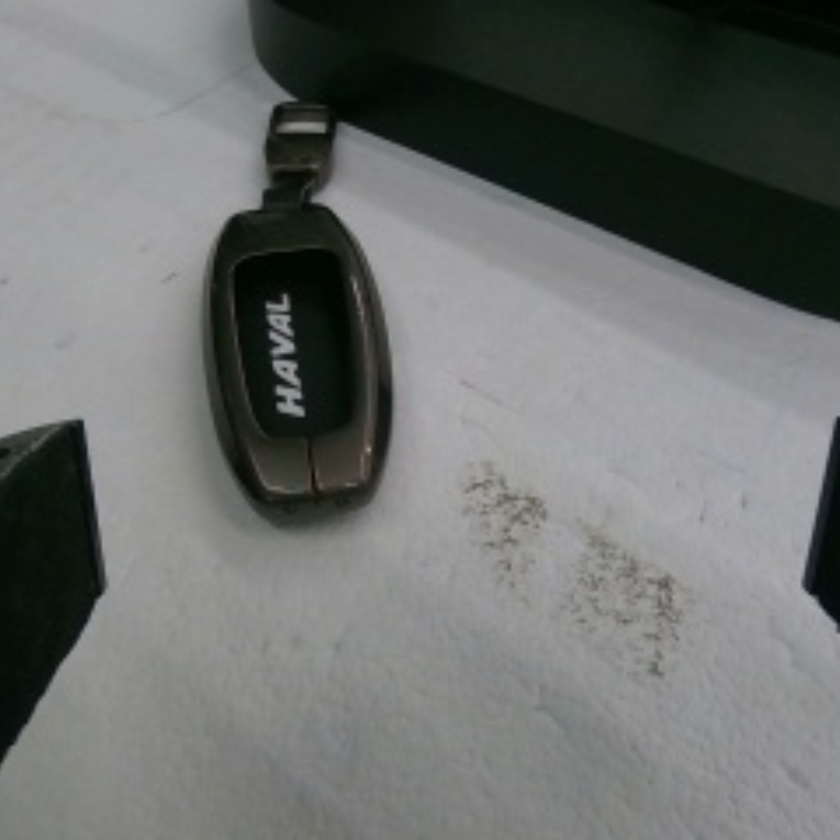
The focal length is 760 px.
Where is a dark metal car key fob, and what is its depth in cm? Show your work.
Pixel: (295, 330)
Edge pixels: (209, 324), (375, 296)
Apparent span = √((375 - 209)² + (324 - 296)²) = 168 px
Actual span ≈ 3.8 cm
Depth = focal length × actual span / apparent span = 760 × 3.8 / 168 = 17.2 cm
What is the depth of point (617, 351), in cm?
18.4
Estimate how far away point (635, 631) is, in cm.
14.2
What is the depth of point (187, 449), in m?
0.168
